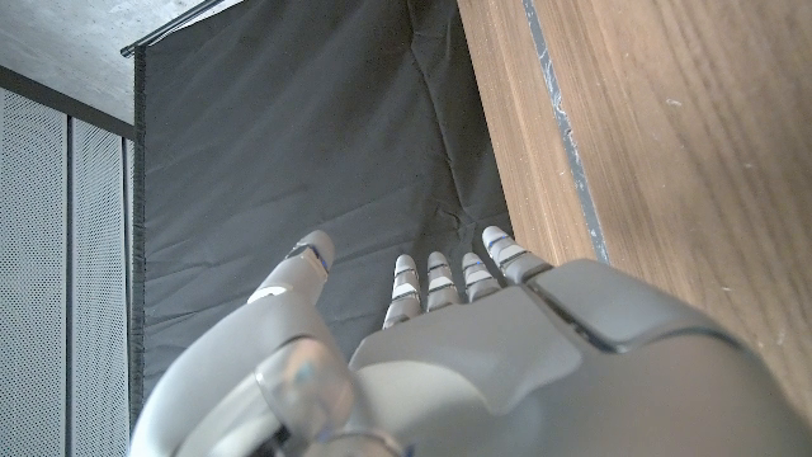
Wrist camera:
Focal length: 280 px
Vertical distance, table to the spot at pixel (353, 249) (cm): 29.0
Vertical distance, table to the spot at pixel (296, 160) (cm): 39.4
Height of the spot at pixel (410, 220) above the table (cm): 17.0
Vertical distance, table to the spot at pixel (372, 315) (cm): 27.1
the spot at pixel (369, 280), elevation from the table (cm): 26.7
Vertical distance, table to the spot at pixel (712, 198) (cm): 0.0
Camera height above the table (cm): 11.6
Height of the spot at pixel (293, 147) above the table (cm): 39.9
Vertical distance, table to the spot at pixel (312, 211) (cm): 36.9
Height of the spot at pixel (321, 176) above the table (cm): 33.9
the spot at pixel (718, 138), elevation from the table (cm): 0.0
